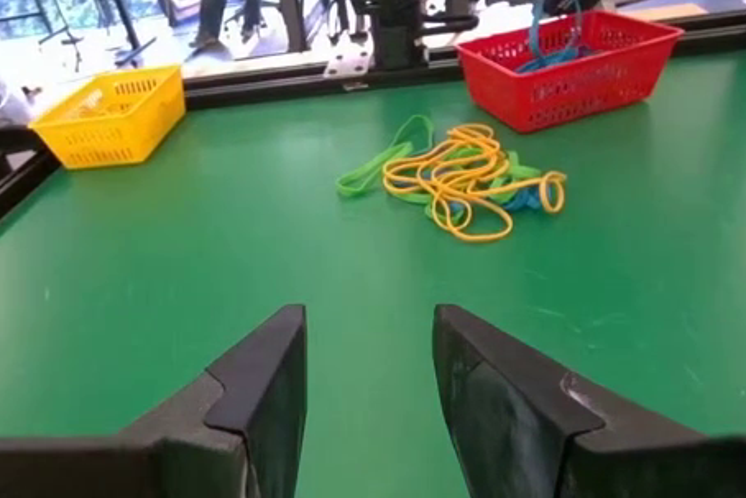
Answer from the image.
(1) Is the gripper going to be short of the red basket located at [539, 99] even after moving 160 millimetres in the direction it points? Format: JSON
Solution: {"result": true}
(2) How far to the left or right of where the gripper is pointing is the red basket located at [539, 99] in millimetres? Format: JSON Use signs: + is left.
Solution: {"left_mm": -163}
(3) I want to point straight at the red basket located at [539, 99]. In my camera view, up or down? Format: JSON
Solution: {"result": "up"}
